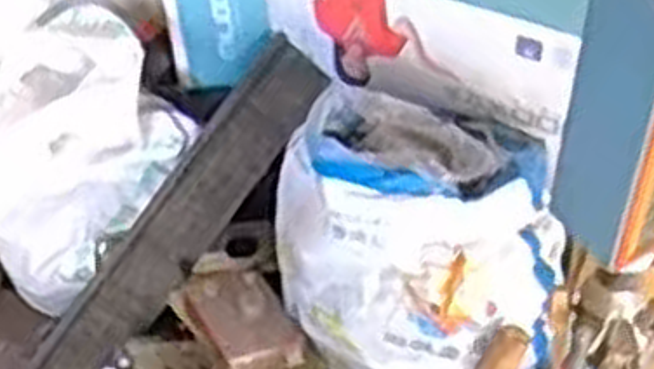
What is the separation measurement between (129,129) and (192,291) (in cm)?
17.7

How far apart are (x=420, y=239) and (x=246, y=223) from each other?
0.323 m

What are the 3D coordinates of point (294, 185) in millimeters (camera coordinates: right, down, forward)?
(-29, 1, 1190)

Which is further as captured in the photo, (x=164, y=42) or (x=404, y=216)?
(x=164, y=42)

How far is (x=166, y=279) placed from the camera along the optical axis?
4.544 ft

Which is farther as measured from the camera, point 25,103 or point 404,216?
point 25,103

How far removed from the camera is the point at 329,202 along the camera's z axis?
1.095 metres

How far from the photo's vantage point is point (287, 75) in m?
1.339

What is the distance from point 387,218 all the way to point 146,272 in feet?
1.265

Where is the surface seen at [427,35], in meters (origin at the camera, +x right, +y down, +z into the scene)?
(0.094, -0.141, 1.268)

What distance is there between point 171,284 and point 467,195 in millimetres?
387

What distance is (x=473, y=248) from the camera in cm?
113.7

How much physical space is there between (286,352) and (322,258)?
0.418ft

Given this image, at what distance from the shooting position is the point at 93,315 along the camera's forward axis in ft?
4.591

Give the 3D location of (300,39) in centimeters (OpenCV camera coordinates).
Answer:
(-2.7, -14.5, 133.6)

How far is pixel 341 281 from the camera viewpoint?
3.821 ft

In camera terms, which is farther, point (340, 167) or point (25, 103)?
point (25, 103)

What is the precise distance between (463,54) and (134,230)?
38.5cm

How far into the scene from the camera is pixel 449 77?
1.287 meters

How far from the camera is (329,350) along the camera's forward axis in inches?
49.22

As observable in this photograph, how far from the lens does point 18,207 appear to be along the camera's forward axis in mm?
1440
